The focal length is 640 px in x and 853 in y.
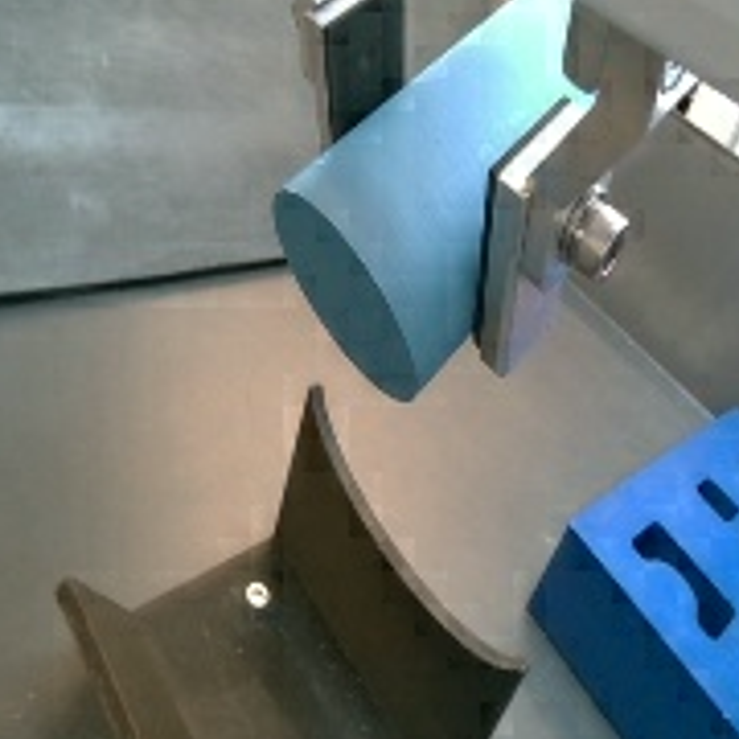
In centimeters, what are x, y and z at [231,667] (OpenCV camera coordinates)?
(-5.5, 8.9, 25.7)

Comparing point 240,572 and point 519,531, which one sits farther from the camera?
point 519,531

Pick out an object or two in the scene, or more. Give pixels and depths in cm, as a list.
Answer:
- fixture (293, 654): 26.9 cm

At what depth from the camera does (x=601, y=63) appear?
0.316ft

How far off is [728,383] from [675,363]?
46 mm

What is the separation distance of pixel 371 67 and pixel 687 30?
81 millimetres

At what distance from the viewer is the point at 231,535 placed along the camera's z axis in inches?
12.07

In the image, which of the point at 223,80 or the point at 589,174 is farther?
the point at 223,80

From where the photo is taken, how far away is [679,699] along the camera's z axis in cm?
27.7

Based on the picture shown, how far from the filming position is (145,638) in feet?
0.833

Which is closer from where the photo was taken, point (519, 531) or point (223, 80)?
point (519, 531)

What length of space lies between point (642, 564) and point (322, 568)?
6.19 inches

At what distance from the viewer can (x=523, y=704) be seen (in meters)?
0.298

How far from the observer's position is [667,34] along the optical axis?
67 mm

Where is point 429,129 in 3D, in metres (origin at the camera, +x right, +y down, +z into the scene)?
(0.012, -0.035, 0.126)

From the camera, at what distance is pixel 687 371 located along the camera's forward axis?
0.559 metres

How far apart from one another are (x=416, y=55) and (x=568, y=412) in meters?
0.292

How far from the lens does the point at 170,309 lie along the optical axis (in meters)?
0.399
